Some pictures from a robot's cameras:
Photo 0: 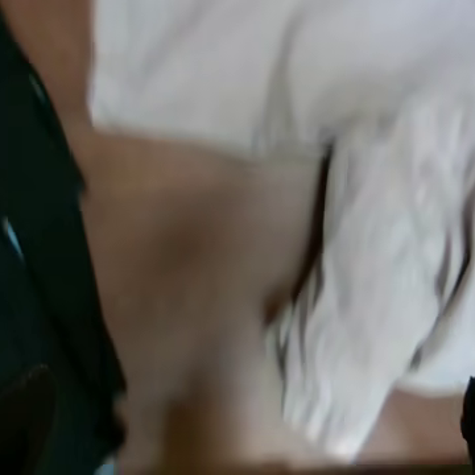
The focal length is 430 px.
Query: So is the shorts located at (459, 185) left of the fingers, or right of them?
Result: right
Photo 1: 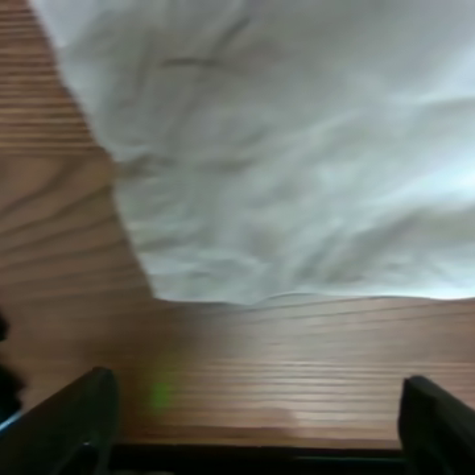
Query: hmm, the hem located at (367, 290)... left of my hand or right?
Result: right
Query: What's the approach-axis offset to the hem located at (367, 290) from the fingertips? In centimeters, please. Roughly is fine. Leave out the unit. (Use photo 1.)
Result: 10
